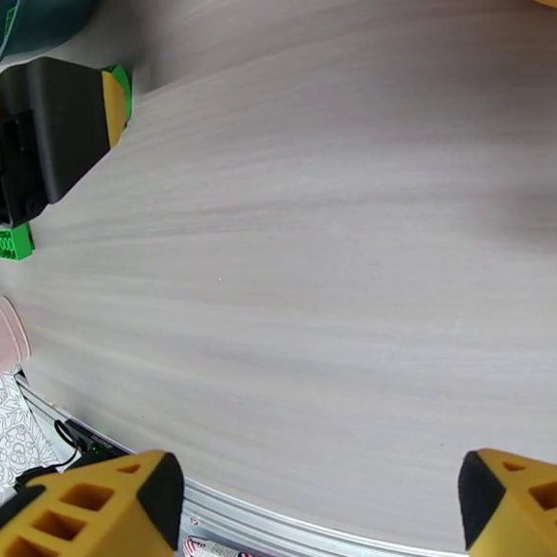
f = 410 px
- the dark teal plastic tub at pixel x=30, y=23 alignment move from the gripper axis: left 170 millimetres; up 145 millimetres
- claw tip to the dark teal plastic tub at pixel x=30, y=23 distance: 261 millimetres
